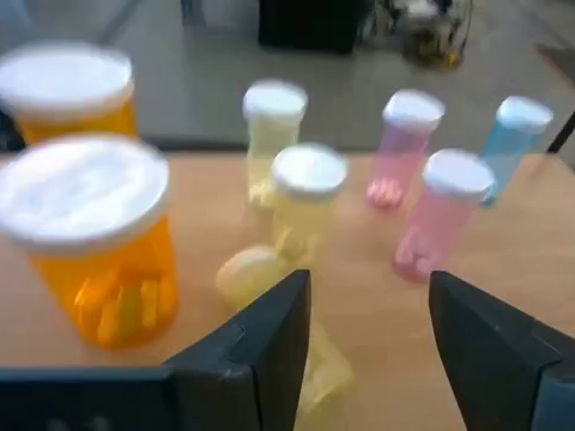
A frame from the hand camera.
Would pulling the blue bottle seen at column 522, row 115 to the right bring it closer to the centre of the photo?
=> no
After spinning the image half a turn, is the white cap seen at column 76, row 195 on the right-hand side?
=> yes
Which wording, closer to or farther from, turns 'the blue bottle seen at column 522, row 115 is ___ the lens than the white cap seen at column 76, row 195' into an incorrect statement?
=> closer to
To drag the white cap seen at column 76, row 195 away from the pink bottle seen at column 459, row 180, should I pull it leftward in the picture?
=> yes
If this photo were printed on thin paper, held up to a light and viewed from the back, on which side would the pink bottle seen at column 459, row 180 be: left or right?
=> left
